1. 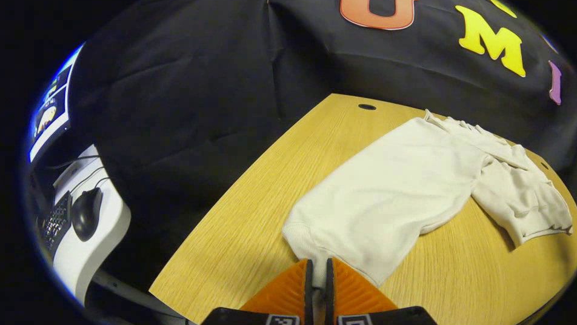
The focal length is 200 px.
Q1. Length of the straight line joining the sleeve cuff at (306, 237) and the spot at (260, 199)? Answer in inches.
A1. 3.2 inches

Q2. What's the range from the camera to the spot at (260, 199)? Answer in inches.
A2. 8.2 inches

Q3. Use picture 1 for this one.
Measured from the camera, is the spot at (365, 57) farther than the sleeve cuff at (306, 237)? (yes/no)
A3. yes

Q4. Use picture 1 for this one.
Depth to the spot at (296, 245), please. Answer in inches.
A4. 5.5 inches

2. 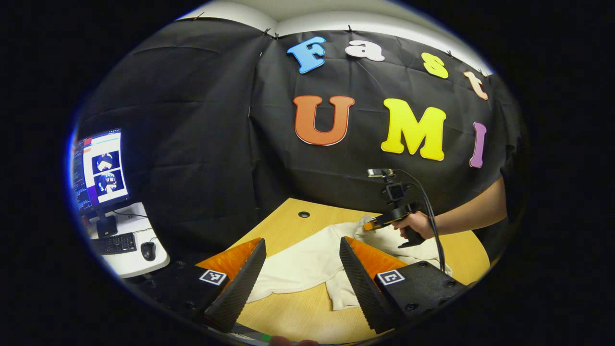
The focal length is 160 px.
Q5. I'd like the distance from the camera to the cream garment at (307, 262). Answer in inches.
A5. 14.2 inches

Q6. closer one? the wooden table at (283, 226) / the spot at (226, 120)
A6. the wooden table at (283, 226)

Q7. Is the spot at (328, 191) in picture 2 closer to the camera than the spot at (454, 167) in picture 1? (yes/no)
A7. no

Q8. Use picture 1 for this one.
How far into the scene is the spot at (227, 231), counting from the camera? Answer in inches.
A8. 6.7 inches

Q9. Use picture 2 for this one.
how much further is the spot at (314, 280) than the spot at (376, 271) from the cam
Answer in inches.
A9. 8.5 inches

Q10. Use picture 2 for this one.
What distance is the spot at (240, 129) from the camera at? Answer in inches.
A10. 28.8 inches

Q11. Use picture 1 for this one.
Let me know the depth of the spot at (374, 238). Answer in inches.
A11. 5.5 inches

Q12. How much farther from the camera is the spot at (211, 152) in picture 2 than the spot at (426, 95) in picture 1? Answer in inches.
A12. 5.2 inches

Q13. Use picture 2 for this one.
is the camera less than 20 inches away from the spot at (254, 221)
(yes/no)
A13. no

